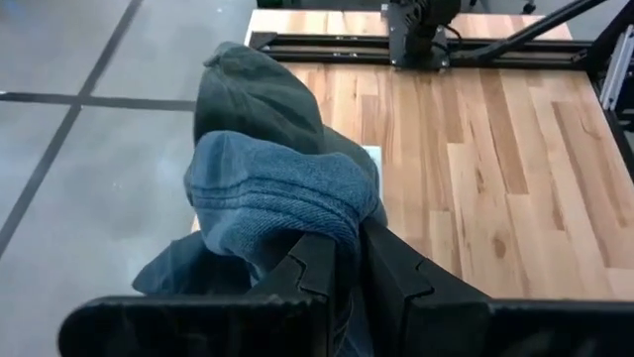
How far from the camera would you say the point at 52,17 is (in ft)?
7.230

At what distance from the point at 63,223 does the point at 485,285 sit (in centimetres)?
176.1

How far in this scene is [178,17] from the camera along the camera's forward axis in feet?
7.149

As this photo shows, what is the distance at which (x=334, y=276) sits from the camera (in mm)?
76

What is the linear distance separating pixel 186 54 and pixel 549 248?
6.942 feet

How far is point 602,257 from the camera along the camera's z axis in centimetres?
51.0

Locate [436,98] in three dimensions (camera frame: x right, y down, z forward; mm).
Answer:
(249, -175, 678)

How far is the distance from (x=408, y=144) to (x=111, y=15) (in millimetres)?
2505

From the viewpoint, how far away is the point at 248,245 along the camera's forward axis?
9.7cm

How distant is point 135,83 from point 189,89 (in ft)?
1.139

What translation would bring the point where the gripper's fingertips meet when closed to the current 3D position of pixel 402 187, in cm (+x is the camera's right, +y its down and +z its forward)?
(14.2, -0.7, 47.3)

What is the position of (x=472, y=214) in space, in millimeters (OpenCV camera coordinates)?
(265, 58, 553)

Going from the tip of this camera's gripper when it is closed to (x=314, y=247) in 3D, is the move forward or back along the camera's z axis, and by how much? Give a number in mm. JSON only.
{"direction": "back", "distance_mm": 29}

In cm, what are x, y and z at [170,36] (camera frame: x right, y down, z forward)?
(-97.2, -94.9, 208.5)

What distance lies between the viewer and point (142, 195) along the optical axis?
5.061 ft

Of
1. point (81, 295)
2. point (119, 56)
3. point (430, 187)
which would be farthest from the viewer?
point (119, 56)

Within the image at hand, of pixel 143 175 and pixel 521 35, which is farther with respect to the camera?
pixel 143 175

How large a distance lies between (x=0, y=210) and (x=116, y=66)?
99.5 centimetres

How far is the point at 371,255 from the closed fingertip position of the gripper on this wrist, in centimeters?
3.0

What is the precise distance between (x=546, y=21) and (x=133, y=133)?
5.973 feet

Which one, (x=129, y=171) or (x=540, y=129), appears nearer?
(x=540, y=129)

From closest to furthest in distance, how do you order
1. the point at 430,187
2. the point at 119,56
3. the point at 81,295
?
the point at 430,187, the point at 81,295, the point at 119,56

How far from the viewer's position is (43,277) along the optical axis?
137.3 centimetres

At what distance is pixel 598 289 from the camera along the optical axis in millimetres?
489

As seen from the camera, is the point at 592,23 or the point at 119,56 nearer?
the point at 592,23

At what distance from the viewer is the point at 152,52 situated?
201.7 cm

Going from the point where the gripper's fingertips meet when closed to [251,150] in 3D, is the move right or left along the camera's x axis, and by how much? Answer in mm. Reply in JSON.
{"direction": "left", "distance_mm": 33}
